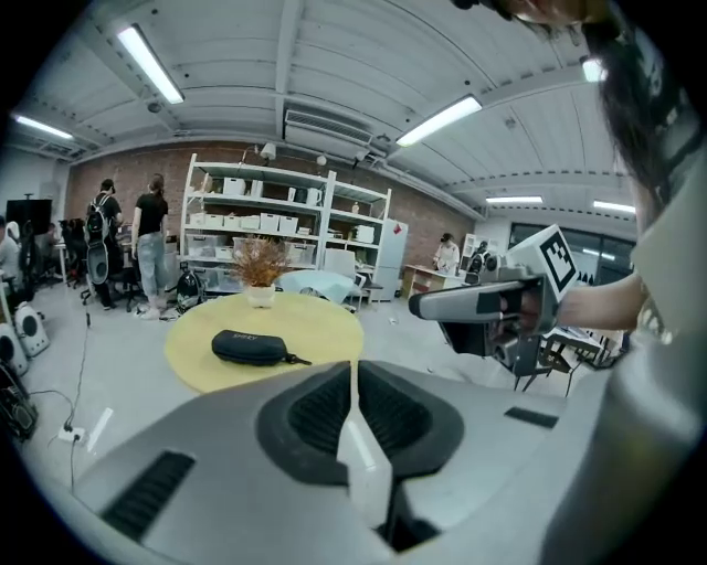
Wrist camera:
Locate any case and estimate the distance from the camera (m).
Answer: (252,348), 0.28 metres
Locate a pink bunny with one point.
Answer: There isn't a pink bunny in this view.
